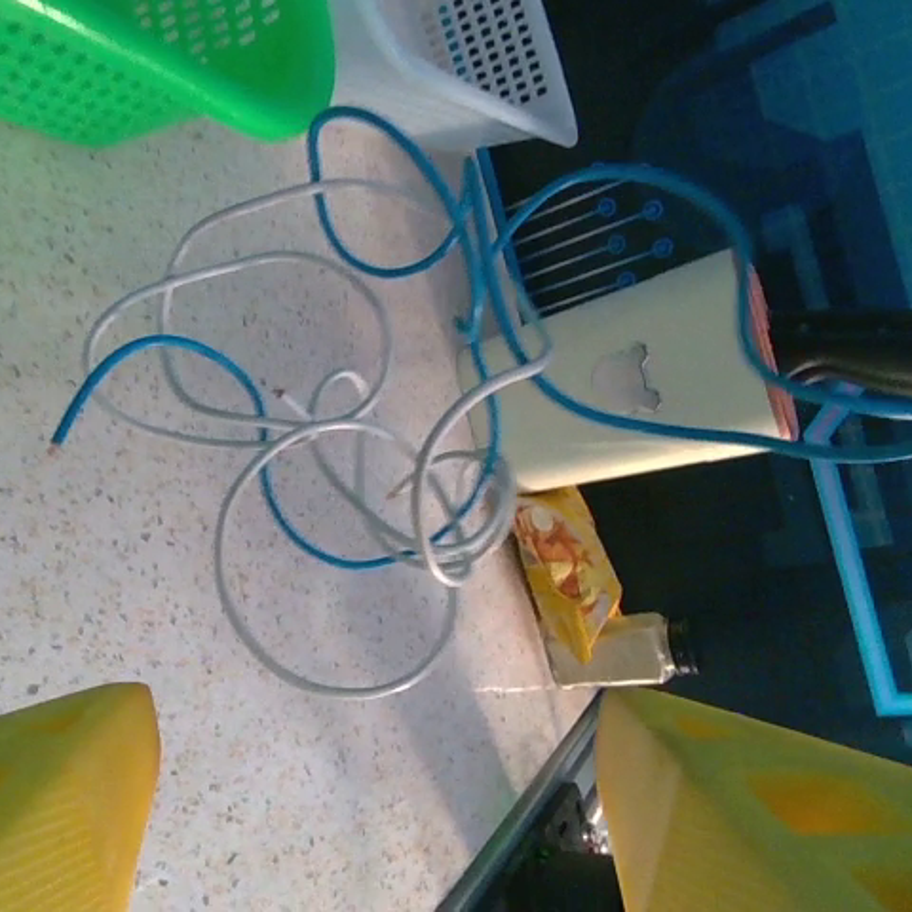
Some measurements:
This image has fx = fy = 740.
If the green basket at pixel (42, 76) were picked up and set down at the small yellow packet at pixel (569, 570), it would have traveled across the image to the right.
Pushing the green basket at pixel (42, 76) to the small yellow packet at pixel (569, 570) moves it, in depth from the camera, farther
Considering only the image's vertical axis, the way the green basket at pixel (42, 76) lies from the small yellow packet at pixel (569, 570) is up.
